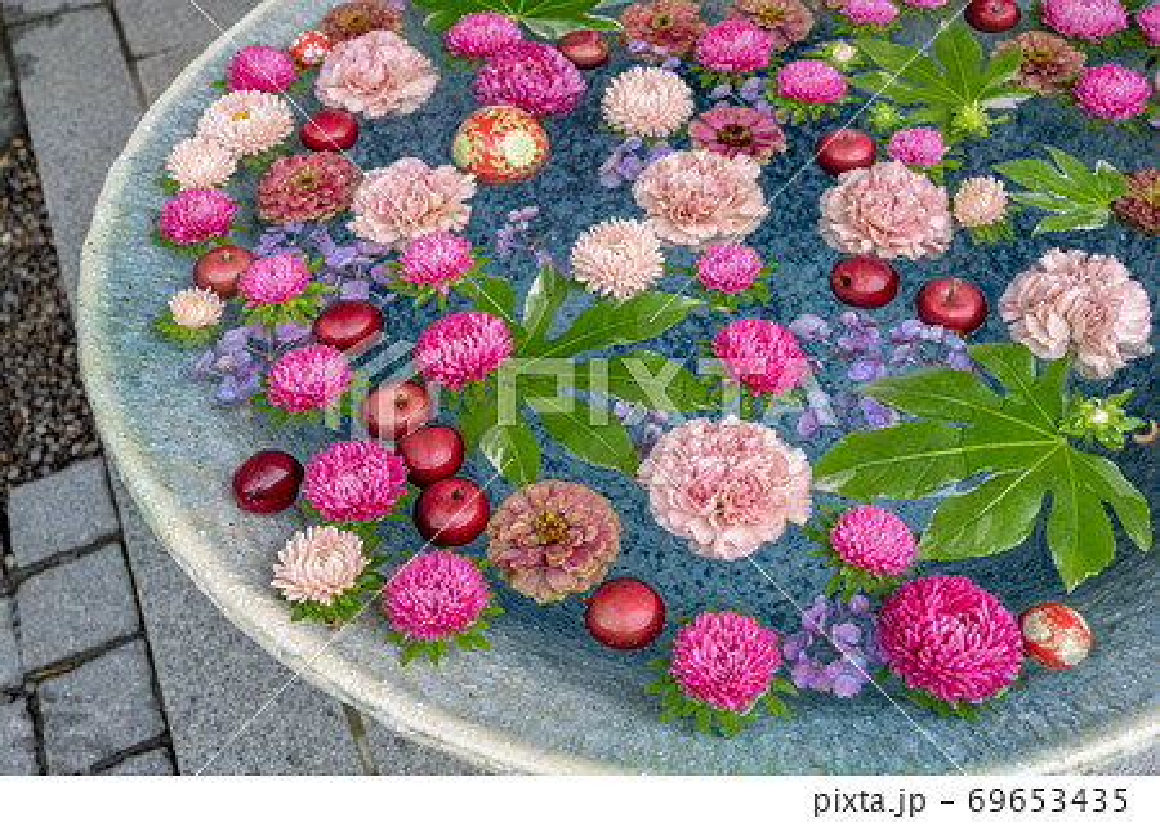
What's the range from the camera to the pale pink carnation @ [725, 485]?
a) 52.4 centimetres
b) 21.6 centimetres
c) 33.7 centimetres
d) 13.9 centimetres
a
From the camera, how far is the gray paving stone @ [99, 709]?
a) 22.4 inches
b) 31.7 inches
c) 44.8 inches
b
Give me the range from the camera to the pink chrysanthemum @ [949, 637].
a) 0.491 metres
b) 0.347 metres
a
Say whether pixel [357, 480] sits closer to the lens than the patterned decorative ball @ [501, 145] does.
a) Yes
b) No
a
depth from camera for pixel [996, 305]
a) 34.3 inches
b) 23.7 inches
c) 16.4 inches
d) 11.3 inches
b
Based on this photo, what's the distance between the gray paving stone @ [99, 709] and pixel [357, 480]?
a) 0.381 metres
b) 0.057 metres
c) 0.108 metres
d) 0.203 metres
a
